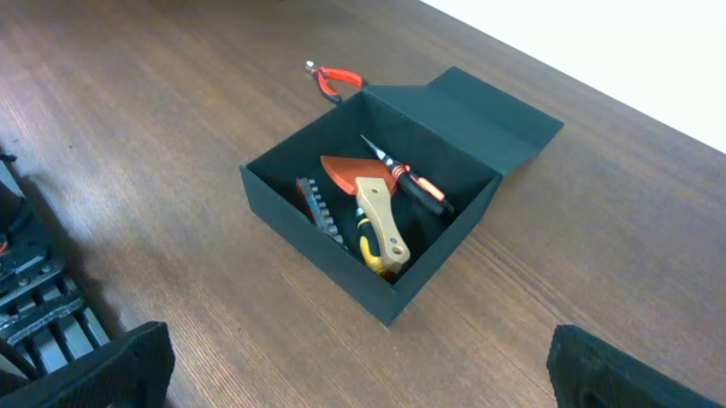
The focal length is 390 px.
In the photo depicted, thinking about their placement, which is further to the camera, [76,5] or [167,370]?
[76,5]

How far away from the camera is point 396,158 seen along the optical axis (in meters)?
0.500

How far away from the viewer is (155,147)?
0.505 metres

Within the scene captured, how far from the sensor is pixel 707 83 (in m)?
0.549

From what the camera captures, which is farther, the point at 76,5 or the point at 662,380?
the point at 76,5

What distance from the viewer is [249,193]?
412mm

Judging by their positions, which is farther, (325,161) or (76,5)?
(76,5)

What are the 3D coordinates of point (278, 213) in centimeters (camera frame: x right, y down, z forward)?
(-8.4, 1.0, 38.9)

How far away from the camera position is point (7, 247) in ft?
1.213

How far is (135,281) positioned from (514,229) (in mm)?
419

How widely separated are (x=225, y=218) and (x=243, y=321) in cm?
12.7

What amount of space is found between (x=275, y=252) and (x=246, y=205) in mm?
74

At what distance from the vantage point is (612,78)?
0.628 metres

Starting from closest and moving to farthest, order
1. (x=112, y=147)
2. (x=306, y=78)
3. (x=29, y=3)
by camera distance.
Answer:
(x=112, y=147), (x=306, y=78), (x=29, y=3)

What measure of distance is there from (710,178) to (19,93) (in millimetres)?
980

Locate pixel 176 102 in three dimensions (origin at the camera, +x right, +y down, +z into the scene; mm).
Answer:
(-270, -146, 560)

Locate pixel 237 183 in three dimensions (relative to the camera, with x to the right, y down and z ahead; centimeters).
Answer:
(-15.3, -2.5, 47.8)

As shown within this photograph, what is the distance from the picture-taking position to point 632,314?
1.335 feet

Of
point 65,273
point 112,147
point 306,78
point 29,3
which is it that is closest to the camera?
point 65,273

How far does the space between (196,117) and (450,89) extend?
38.4 centimetres

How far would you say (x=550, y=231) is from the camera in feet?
1.523

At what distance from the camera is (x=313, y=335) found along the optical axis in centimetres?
37.2

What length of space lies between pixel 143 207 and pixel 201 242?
0.291 feet
